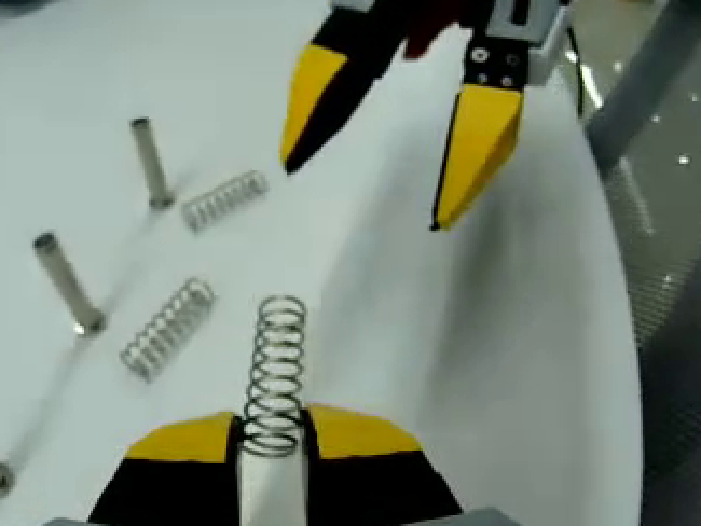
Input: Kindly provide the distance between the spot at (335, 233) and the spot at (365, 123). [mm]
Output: Approximately 121 mm.
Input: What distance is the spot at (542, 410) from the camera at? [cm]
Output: The camera is 17.8 cm from the spot at (542, 410).
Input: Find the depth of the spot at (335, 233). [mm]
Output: I'd estimate 248 mm.
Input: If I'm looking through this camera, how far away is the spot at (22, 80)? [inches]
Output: 16.5 in from the camera.
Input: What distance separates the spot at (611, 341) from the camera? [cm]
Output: Approximately 19.9 cm.
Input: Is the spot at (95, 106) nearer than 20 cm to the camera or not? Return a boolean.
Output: False
